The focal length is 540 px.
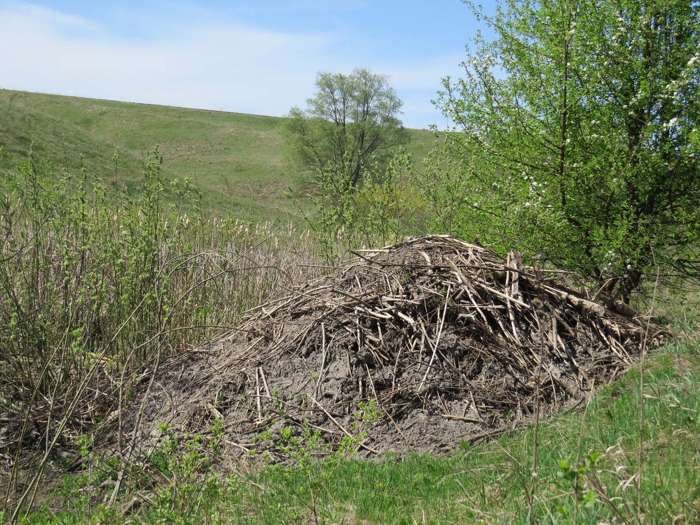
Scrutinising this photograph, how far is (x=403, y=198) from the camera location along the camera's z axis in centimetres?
1045

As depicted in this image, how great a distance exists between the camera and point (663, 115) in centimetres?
756

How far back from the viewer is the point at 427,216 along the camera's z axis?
35.7ft

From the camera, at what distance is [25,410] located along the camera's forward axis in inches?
200

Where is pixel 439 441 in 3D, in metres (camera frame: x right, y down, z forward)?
(0.75, 1.50, 4.57)

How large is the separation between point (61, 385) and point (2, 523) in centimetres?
254

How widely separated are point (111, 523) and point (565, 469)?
2.77 m

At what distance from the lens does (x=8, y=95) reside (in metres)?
45.7

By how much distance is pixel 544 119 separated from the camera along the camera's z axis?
812 centimetres

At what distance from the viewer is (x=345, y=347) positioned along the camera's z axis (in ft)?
17.2

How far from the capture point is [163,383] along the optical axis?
5645mm

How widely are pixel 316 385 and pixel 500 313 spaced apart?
2.12m

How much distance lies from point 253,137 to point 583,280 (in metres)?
56.0

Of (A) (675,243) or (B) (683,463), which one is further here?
(A) (675,243)

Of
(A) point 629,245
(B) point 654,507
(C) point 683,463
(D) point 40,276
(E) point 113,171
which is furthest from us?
(E) point 113,171

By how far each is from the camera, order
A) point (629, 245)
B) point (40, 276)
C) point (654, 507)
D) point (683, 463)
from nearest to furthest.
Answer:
point (654, 507) < point (683, 463) < point (40, 276) < point (629, 245)

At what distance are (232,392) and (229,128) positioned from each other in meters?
61.7

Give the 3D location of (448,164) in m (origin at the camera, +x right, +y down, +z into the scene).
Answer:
(1.99, -1.97, 10.98)

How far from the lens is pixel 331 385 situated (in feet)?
16.3

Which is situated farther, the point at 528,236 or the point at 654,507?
the point at 528,236

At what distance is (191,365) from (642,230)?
606 centimetres

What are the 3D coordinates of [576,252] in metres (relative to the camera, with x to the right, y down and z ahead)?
(3.34, -0.14, 8.02)

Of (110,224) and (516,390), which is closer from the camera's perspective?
(516,390)
